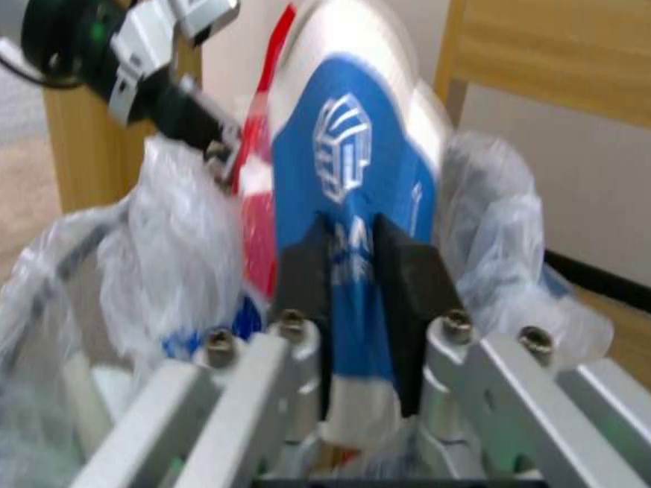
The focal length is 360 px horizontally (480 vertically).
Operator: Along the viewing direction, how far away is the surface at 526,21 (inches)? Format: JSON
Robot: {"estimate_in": 12.4}
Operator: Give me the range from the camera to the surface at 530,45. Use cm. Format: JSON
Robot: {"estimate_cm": 31.8}
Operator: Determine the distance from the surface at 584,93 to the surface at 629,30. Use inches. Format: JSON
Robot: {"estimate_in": 1.7}
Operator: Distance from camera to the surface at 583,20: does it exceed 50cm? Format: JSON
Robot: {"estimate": false}
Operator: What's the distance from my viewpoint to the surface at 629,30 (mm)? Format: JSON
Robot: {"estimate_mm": 291}
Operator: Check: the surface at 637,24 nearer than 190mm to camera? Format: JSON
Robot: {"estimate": false}
